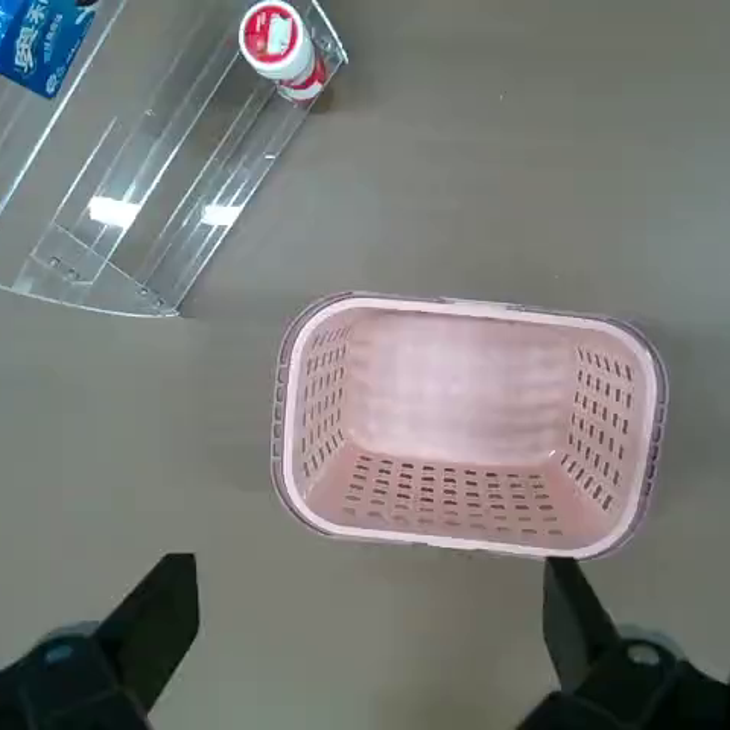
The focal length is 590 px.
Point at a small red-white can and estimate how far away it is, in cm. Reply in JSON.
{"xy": [279, 49], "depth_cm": 47.1}
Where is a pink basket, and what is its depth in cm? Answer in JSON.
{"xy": [449, 425], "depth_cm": 63.2}
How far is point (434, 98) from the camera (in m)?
0.584
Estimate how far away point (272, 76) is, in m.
0.490
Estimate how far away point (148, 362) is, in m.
0.640
